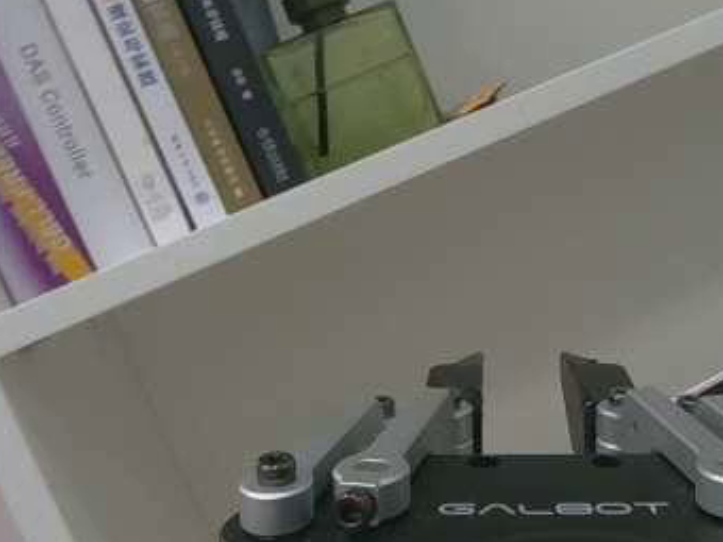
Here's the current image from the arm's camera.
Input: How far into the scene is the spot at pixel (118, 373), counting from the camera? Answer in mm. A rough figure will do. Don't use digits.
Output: Five hundred eighty-nine millimetres
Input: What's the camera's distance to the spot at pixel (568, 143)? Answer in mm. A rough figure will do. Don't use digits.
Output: Six hundred fifty-two millimetres
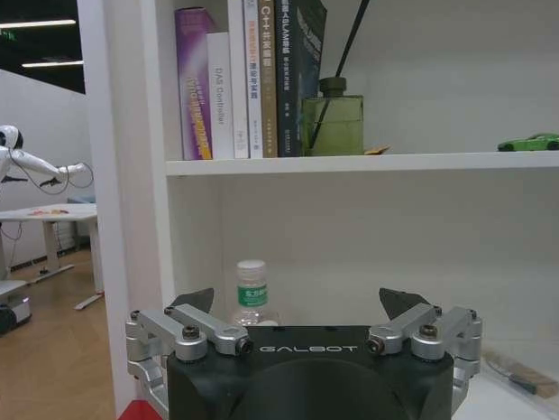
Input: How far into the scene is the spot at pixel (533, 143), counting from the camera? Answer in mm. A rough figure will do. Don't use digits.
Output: Four hundred sixty-five millimetres
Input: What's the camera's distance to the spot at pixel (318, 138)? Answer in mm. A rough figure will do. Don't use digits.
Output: Five hundred thirty millimetres
